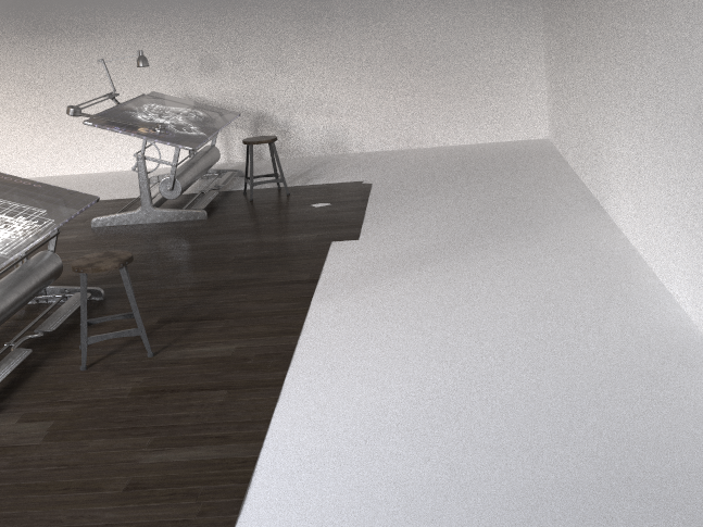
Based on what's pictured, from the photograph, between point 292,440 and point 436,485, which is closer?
point 436,485

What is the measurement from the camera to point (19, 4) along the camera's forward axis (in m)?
10.2

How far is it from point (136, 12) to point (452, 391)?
284 inches

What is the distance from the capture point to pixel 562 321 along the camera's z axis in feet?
16.5

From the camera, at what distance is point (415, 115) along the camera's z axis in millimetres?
10276

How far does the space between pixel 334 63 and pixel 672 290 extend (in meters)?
5.78

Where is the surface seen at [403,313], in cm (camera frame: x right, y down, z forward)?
(29, 27, 537)

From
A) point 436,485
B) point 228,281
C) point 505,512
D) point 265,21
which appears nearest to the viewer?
point 505,512

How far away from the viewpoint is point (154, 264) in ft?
22.3

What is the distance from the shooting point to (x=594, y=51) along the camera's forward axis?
696cm

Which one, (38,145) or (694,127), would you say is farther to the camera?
(38,145)

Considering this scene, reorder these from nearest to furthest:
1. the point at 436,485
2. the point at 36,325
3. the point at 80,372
the point at 436,485
the point at 80,372
the point at 36,325

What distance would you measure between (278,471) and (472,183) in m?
5.05

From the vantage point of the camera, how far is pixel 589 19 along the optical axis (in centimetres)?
707

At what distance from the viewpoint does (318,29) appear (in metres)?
10.1

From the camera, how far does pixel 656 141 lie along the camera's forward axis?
527 cm

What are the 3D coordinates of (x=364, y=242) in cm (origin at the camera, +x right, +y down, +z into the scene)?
(9, -15, 686)

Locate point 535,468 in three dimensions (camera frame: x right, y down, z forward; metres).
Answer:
(0.68, 0.76, 3.62)

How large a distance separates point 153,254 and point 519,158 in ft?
12.9

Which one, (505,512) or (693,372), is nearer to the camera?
(505,512)

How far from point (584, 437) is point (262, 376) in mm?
1616

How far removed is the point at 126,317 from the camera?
5341 mm

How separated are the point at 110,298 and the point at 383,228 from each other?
2.09 metres
